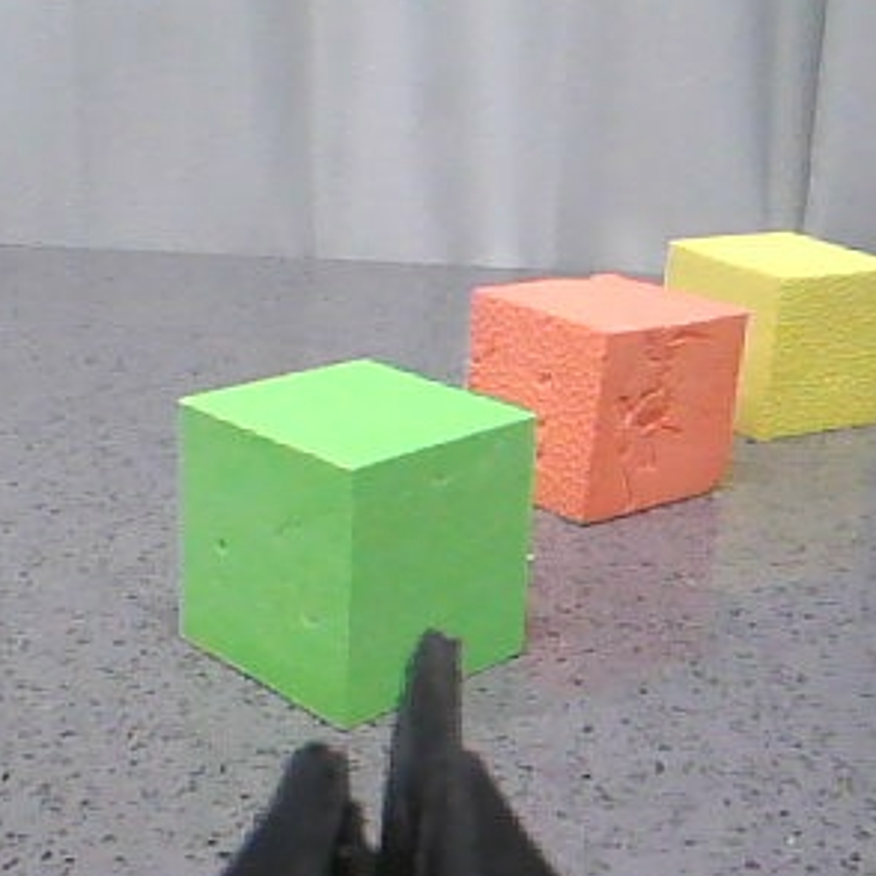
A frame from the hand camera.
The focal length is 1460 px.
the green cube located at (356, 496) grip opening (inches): 3.2
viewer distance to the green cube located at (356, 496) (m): 0.301
